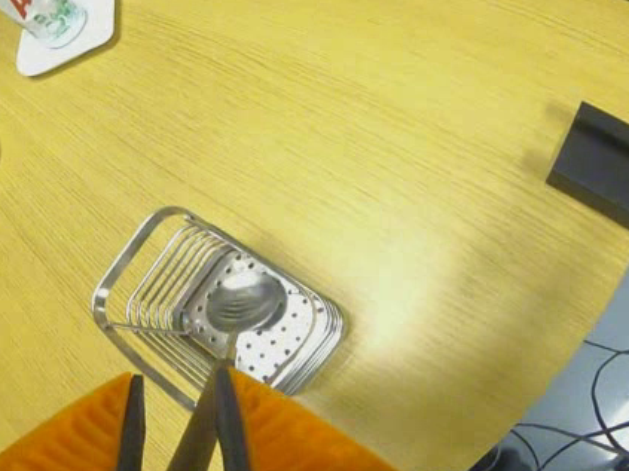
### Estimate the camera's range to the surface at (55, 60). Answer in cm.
The camera is 44.2 cm from the surface at (55, 60).

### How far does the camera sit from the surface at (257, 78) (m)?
Roughly 0.347 m.

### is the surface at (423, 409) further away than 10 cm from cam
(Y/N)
Y.

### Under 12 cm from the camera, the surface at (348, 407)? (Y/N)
N.

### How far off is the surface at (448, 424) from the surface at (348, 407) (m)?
They're about 0.056 m apart.

